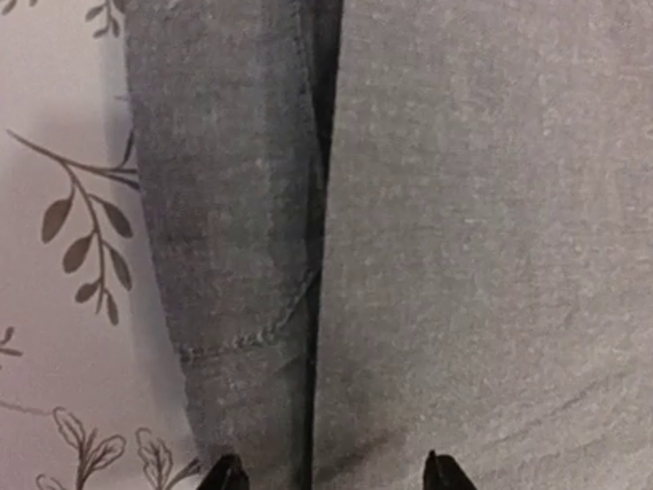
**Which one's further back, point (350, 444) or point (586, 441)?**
point (586, 441)

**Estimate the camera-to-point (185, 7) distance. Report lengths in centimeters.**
9.0 centimetres

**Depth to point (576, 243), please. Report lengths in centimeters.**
12.3 centimetres

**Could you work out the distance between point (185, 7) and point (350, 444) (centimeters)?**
9.3 centimetres

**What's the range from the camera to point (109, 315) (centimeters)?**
9.7 centimetres

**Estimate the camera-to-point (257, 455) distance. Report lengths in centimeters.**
10.6 centimetres

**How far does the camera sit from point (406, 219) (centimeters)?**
10.8 centimetres

